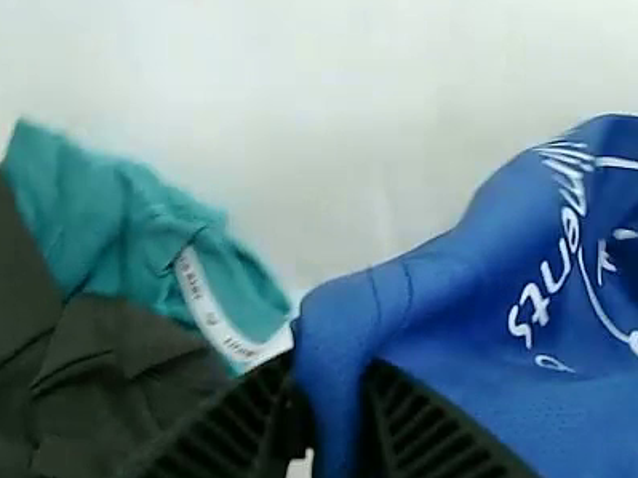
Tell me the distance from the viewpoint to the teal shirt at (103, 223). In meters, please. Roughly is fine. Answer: about 0.30 m
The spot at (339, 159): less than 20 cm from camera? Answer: no
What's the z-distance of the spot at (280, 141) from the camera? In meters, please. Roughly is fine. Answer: about 0.31 m
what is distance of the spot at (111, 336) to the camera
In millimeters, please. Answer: about 282 mm
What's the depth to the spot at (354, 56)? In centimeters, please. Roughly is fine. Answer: about 30 cm
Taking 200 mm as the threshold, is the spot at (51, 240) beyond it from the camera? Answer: yes
